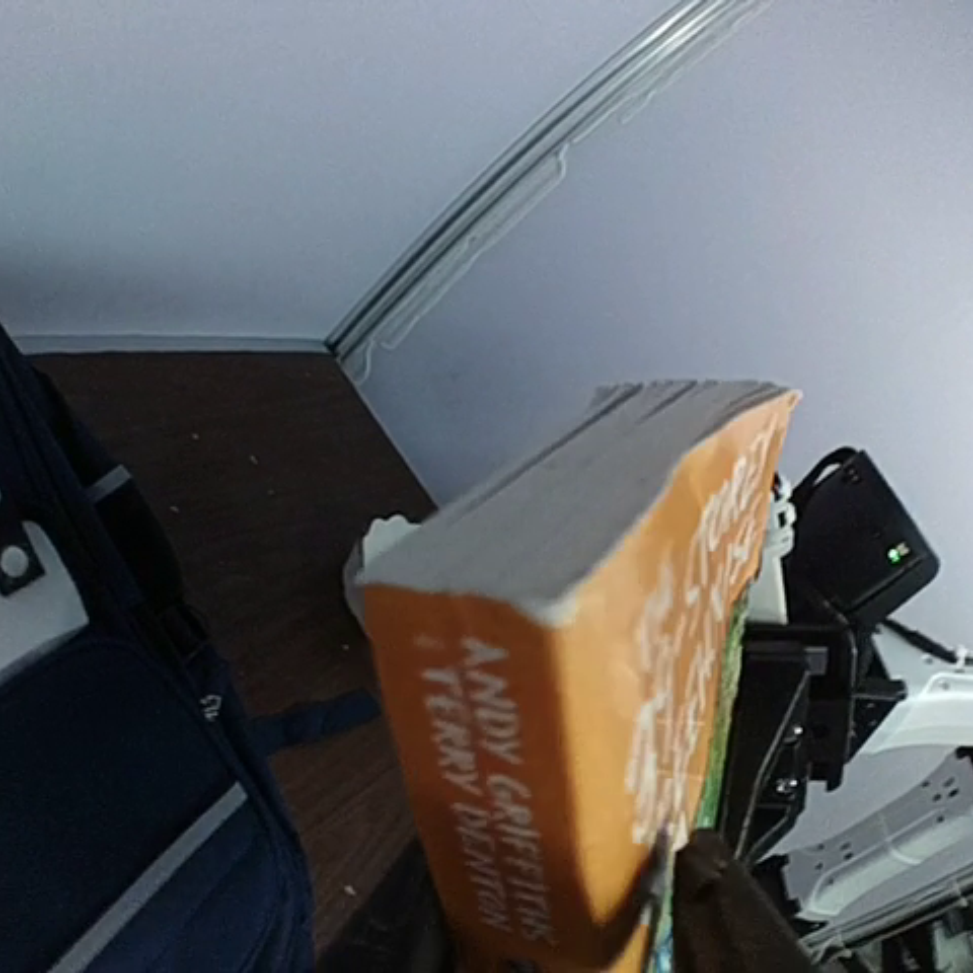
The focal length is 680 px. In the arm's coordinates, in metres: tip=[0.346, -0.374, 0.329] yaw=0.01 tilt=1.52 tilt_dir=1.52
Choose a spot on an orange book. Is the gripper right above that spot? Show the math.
Orange book: at (536, 678)
Spot straight below the gripper: below the image
Gap right in the image: about -0.040 m
Gap up in the image: about -0.016 m, ignoring height (the point only appears above the landing spot because of the viewpoint)
Image right, in the arm's axes = (cos(yaw), sin(yaw)) = (cos(0.01), sin(0.01)) = (1.000, 0.010)
Image up, in the arm's axes = (-sin(yaw), cos(yaw)) = (-0.010, 1.000)
Move = gap right * image right + gap up * image up = -0.040 * (1.000, 0.010) + (-0.016) * (-0.010, 1.000) = (-0.040, -0.016) m
Goal = tip + move = (0.346, -0.374) + (-0.040, -0.016) = (0.306, -0.390) m
Length of the move = sqrt((-0.040)^2 + (-0.016)^2) = 0.043 m
Lined up (within 0.02 m)? 0.043 >= 0.02, so no
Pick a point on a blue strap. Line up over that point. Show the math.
Blue strap: at (315, 720)
Spot straight below the gripper: below the image
Gap right in the image: about 0.061 m
Gap up in the image: about 0.260 m
Image right, in the arm's axes = (cos(yaw), sin(yaw)) = (cos(0.01), sin(0.01)) = (1.000, 0.010)
Image up, in the arm's axes = (-sin(yaw), cos(yaw)) = (-0.010, 1.000)
Move = gap right * image right + gap up * image up = 0.061 * (1.000, 0.010) + 0.260 * (-0.010, 1.000) = (0.058, 0.261) m
Goal = tip + move = (0.346, -0.374) + (0.058, 0.261) = (0.404, -0.113) m
Length of the move = sqrt(0.058^2 + 0.261^2) = 0.267 m
Already lined up (within 0.02 m)? 0.267 >= 0.02, so no
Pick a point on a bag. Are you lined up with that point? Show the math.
Bag: at (90, 815)
Spot straight below the gripper: below the image
Gap right in the image: about -0.046 m
Gap up in the image: about 0.071 m
Image right, in the arm's axes = (cos(yaw), sin(yaw)) = (cos(0.01), sin(0.01)) = (1.000, 0.010)
Image up, in the arm's axes = (-sin(yaw), cos(yaw)) = (-0.010, 1.000)
Move = gap right * image right + gap up * image up = -0.046 * (1.000, 0.010) + 0.071 * (-0.010, 1.000) = (-0.047, 0.071) m
Goal = tip + move = (0.346, -0.374) + (-0.047, 0.071) = (0.299, -0.303) m
Length of the move = sqrt((-0.047)^2 + 0.071^2) = 0.085 m
Lined up (within 0.02 m)? 0.085 >= 0.02, so no
